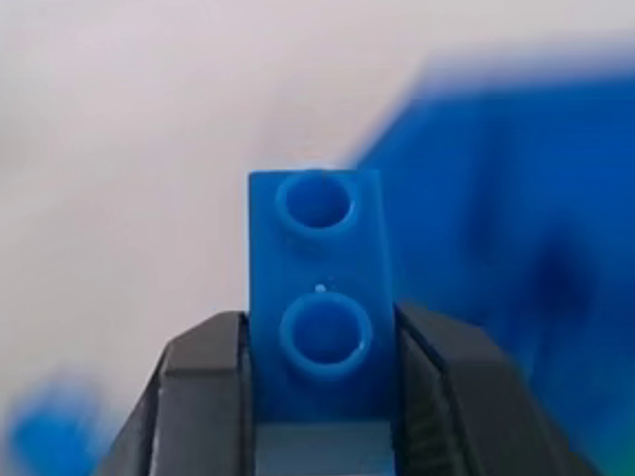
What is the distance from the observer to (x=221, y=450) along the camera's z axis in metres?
0.068

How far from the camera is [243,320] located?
0.321ft

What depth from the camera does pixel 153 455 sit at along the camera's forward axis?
0.068 meters

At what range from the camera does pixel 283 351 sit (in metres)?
0.092

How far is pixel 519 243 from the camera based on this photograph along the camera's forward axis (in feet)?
0.854

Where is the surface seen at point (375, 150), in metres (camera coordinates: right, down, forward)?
(0.015, -0.023, 0.229)

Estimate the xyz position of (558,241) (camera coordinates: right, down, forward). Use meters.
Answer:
(0.071, 0.001, 0.264)

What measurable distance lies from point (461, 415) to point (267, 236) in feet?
0.128

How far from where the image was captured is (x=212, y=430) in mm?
70

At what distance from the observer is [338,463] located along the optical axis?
0.102 meters

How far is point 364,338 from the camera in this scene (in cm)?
9.3
